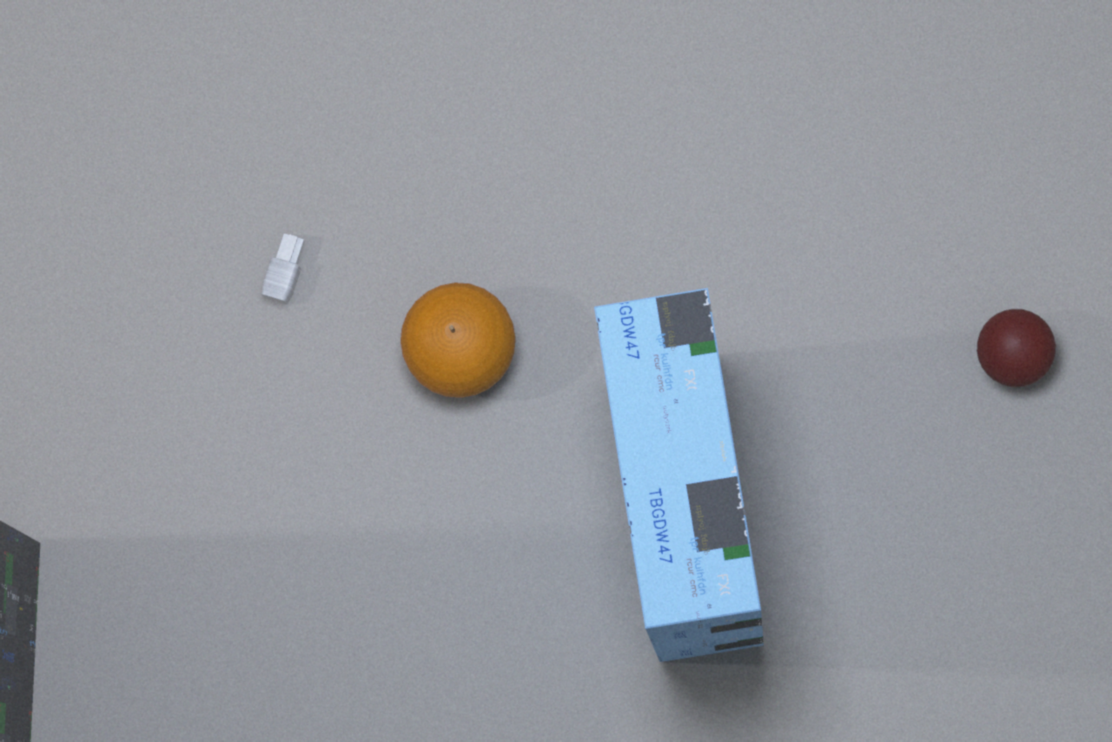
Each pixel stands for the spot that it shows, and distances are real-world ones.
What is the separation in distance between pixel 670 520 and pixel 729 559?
3.5 cm

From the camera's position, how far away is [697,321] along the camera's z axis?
1744 mm

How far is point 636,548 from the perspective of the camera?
5.668 feet

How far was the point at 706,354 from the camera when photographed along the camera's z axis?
5.713 ft

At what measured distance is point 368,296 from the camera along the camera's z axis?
77.14 inches

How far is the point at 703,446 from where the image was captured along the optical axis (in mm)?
1734

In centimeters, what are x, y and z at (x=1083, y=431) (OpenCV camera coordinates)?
(28.9, 3.3, 192.1)

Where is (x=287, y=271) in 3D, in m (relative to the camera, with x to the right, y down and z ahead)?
(-0.150, -0.055, 1.950)

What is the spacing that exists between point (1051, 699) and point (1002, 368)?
181mm

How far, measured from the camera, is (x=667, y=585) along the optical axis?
5.655ft

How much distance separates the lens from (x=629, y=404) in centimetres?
174.0

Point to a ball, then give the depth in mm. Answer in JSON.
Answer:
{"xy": [1016, 347], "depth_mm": 1888}

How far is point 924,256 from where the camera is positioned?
1.942m

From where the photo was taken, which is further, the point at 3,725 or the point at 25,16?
the point at 25,16

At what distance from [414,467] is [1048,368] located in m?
0.352

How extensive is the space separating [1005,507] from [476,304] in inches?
12.21
